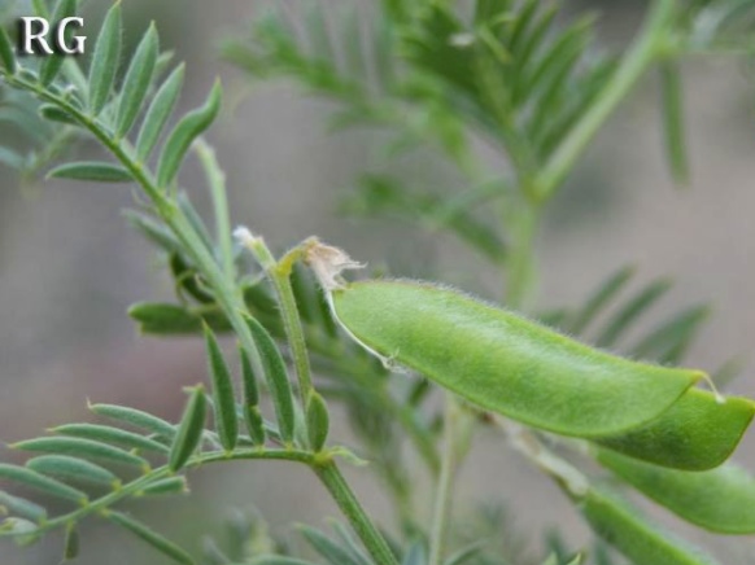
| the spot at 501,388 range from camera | 116 mm |
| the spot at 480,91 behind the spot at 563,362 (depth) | 49 mm |
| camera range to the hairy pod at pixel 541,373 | 115 mm |
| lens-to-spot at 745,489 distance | 127 mm |
